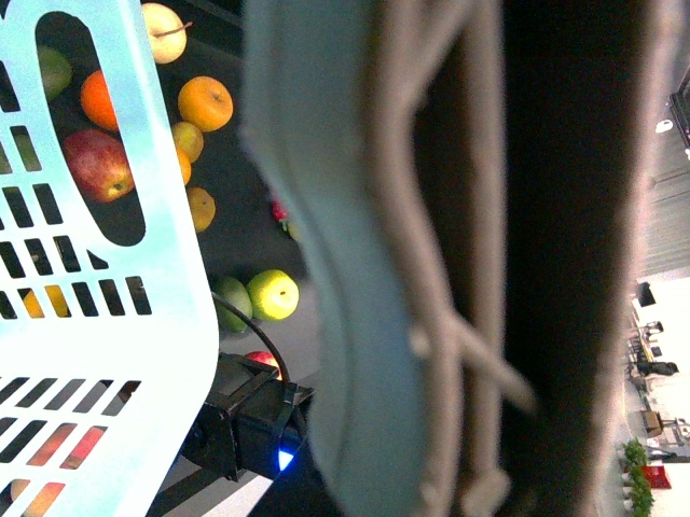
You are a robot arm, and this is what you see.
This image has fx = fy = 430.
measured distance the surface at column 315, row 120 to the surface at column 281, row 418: 28.4 cm
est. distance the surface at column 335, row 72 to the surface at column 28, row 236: 24.3 cm
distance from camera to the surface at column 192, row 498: 51.5 cm
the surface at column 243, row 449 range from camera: 33.3 cm
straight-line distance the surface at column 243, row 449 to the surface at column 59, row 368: 14.5 cm
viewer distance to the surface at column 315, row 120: 7.0 cm
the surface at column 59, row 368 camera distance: 25.5 cm
